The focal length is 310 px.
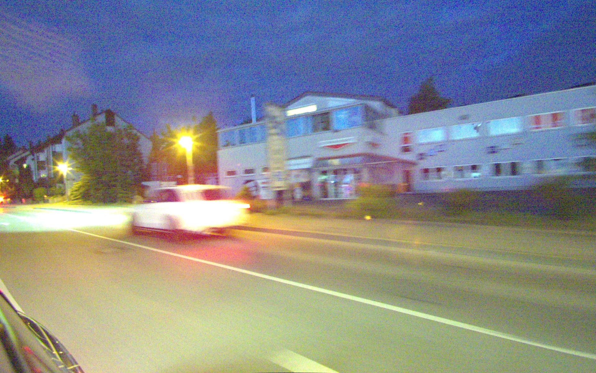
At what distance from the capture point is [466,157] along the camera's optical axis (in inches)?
957

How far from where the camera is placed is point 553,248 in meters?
5.94

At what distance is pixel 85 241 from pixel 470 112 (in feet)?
85.1

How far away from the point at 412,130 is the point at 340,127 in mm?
6748

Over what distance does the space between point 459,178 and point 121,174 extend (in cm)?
2786

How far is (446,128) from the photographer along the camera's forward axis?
2500 cm

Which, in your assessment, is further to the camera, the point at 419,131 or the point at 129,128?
the point at 129,128

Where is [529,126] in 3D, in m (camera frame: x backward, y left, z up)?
(-22.22, -16.94, 4.10)

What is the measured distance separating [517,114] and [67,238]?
27545 millimetres

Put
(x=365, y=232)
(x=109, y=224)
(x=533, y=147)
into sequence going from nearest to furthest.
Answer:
(x=365, y=232) → (x=109, y=224) → (x=533, y=147)

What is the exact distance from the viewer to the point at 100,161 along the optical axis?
26.9m

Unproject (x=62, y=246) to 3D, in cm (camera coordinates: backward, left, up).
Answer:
(-869, 648, -166)

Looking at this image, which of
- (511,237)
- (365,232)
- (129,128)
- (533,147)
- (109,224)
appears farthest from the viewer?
(129,128)

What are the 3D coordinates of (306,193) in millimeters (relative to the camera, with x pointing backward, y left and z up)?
(-25374, -1083, -641)

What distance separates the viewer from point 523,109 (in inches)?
880

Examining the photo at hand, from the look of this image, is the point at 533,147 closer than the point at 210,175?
Yes

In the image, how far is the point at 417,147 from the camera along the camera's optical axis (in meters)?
26.2

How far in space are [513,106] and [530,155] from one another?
3.66m

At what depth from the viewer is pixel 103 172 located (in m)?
29.2

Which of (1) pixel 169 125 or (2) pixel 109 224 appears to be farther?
(1) pixel 169 125

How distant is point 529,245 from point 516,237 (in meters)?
0.86

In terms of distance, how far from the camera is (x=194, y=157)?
1670 inches

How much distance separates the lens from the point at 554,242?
6372 millimetres
